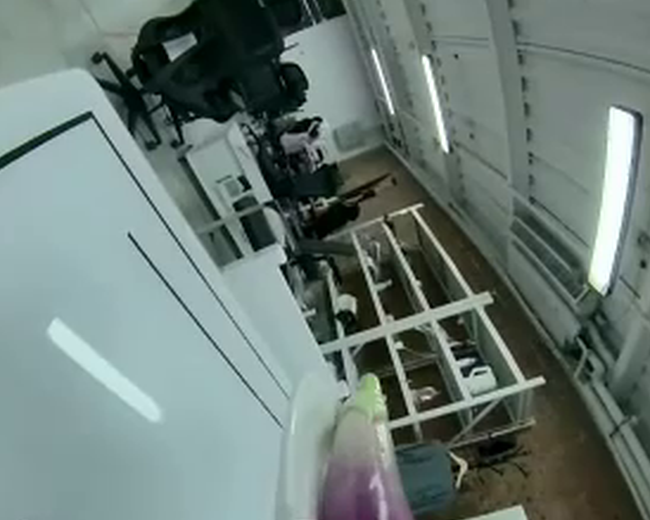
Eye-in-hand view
- The spot at pixel (394, 86) further away than the spot at pixel (435, 343)? Answer yes or no.
- yes
- I'd like to know the distance between the spot at pixel (219, 319) and the spot at pixel (186, 248). No need to be exact.
- 10 centimetres
- How far does the camera sit from the spot at pixel (255, 55)? No need to be exact.
- 170 centimetres
- Work out how far the spot at pixel (186, 248) is from the camera's viewpoint. No need to be exact.
- 43 centimetres
- Given the spot at pixel (122, 473) and the spot at pixel (24, 115), return the one closer to the camera.
- the spot at pixel (122, 473)
- What is the distance between the camera and the spot at pixel (219, 319)? No need to be exact.
- 44 centimetres
- The spot at pixel (435, 343) to the spot at pixel (122, 473), how far? No need to be exact.
- 335 centimetres
- How far is the spot at pixel (394, 86) located from the spot at pixel (255, 55)? No need to be exact.
- 412 centimetres
